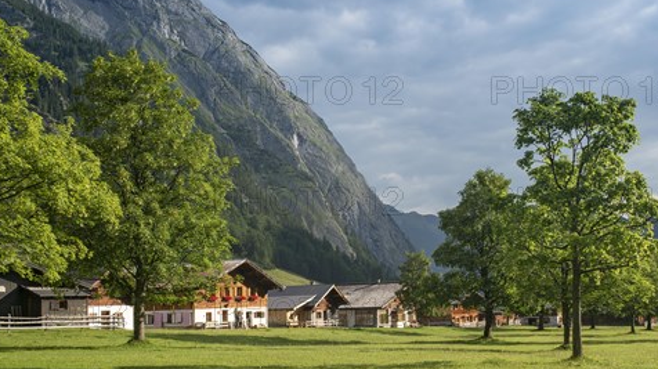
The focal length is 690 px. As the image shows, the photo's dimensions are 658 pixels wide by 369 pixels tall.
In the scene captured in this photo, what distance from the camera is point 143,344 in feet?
153

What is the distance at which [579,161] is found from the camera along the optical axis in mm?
38554

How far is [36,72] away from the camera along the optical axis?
30353 mm

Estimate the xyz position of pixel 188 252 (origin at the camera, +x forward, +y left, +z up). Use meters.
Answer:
(45.39, 9.16, -4.44)

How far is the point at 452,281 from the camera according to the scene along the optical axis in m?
69.5

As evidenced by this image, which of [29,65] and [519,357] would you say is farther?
[519,357]

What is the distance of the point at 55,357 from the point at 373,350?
22008 mm

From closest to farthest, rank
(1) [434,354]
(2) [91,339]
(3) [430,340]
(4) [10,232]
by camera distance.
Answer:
(4) [10,232] < (1) [434,354] < (2) [91,339] < (3) [430,340]

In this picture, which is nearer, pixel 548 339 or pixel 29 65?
pixel 29 65

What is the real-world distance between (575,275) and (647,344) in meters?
25.7

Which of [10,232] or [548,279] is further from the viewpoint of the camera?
[548,279]

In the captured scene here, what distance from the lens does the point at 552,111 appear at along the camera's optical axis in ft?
124

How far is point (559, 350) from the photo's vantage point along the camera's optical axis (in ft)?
164

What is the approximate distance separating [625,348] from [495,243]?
19062 mm

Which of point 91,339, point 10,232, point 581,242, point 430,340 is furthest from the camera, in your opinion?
point 430,340

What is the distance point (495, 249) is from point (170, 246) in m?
35.6

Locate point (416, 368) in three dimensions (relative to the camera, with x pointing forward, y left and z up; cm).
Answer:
(3260, -418, -875)

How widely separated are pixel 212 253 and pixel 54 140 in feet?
61.7

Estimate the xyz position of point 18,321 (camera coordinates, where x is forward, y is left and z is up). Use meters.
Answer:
(70.01, 31.10, -13.74)

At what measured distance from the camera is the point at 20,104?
2843 centimetres

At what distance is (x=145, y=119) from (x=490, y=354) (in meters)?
27.2

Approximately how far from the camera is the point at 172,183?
153 ft

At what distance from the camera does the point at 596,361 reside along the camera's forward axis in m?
36.4
